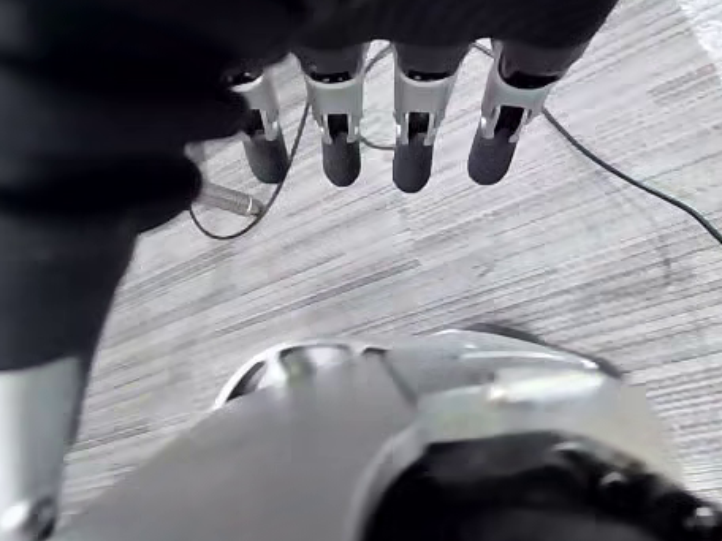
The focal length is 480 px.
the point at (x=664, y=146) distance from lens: 0.553 m
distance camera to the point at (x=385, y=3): 0.077 m
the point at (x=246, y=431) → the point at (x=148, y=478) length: 0.034 m
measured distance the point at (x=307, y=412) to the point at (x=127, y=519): 0.066 m
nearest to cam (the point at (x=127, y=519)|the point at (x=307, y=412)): the point at (x=127, y=519)
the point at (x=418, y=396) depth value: 0.211 m
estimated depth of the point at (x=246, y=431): 0.167 m
